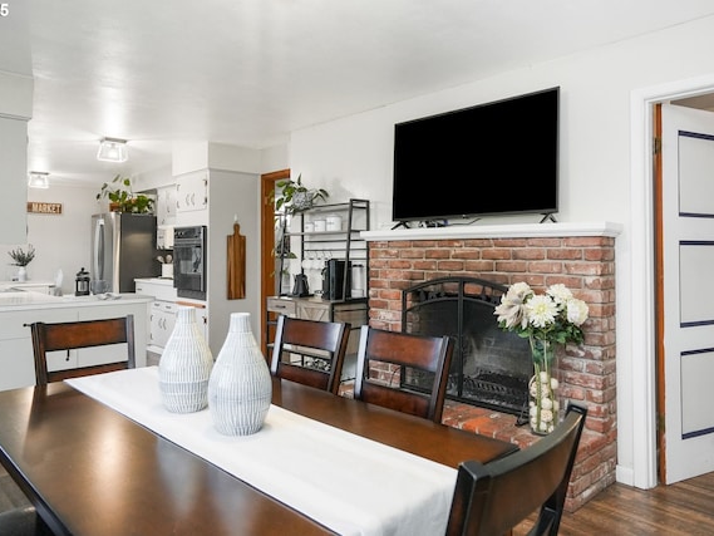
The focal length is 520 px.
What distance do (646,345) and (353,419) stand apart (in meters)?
2.02

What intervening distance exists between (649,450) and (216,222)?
14.6 ft

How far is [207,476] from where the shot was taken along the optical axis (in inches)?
45.2

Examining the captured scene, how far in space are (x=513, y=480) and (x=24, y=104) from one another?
3.90 m

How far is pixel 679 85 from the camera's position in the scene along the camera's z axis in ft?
8.75

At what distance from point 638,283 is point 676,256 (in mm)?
296

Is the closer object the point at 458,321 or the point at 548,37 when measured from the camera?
the point at 548,37

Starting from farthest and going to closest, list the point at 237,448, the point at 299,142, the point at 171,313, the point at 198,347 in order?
1. the point at 171,313
2. the point at 299,142
3. the point at 198,347
4. the point at 237,448

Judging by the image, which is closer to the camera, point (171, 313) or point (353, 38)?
point (353, 38)

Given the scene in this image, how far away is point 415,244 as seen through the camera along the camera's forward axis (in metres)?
3.64

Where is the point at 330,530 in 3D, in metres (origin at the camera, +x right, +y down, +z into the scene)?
(-0.05, 0.46, 0.92)

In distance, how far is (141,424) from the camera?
1.50 metres

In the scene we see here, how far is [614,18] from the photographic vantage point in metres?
2.60

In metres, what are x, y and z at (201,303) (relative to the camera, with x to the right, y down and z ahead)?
(-1.70, 0.38, 5.70)

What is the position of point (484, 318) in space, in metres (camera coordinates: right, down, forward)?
(0.82, 0.32, 3.35)

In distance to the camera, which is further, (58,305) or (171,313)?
(171,313)

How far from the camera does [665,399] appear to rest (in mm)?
2882

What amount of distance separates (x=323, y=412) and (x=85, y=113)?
3877 millimetres

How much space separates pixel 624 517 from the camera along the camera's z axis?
2482mm

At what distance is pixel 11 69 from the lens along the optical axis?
3292mm

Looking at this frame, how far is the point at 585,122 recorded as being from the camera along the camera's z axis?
303 centimetres

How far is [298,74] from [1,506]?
2926 millimetres

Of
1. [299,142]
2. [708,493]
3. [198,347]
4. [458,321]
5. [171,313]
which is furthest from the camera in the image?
[171,313]
